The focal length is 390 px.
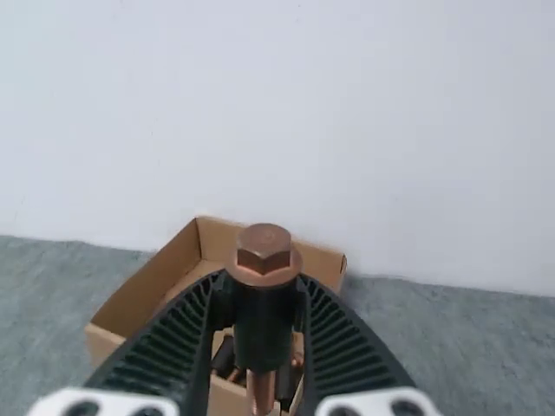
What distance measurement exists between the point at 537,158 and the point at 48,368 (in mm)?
518

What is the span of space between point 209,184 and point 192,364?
0.380 meters

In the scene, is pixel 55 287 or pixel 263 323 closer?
pixel 263 323

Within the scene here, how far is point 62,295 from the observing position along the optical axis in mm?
450

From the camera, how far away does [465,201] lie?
42.5 centimetres

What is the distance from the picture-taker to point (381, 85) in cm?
37.1

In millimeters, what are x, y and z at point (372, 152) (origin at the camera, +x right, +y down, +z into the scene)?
(90, -59, 409)

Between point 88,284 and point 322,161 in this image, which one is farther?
point 88,284

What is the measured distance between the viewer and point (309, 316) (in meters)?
0.104

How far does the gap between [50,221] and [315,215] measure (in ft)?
1.144

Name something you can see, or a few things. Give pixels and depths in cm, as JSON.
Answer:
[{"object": "box", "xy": [186, 260], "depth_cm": 47.4}, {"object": "copper hex-head bolt", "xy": [264, 251], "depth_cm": 10.9}, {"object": "black sleeve", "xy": [260, 325], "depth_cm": 11.7}]

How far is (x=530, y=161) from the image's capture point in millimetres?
392

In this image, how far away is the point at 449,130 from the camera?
1.265 ft

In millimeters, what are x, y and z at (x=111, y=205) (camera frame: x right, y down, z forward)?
(-218, -3, 491)

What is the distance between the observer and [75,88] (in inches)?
16.19

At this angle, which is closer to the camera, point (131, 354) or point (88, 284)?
point (131, 354)

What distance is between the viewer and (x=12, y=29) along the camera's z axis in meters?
0.384

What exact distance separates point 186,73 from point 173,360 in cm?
35.3
